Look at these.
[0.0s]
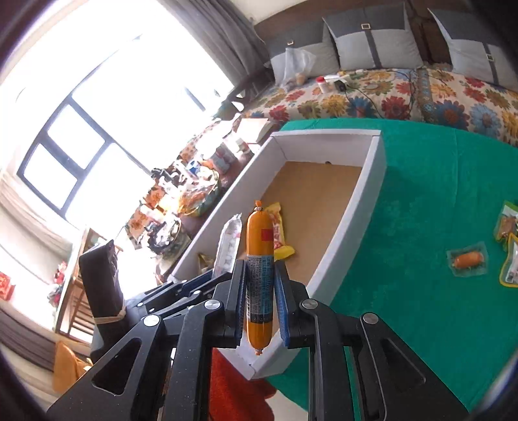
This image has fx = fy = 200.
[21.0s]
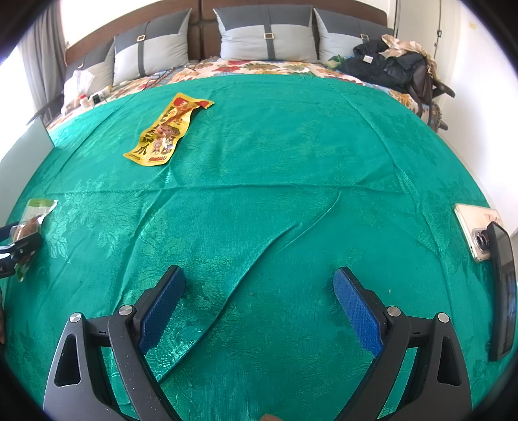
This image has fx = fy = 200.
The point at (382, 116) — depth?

10.4 inches.

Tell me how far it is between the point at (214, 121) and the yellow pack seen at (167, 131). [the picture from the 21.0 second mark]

2.5 inches.

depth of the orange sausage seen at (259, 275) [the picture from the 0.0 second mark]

4.3 inches.

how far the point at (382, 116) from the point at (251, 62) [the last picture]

33.6 inches.

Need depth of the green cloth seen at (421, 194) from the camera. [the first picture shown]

11.9 inches.

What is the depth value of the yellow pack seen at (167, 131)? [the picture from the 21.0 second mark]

8.1 inches.

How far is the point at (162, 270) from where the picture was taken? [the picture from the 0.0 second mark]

30.5 inches.

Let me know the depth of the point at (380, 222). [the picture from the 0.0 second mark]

13.1 inches.

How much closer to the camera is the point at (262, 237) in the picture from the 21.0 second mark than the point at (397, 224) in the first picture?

7.0 inches.

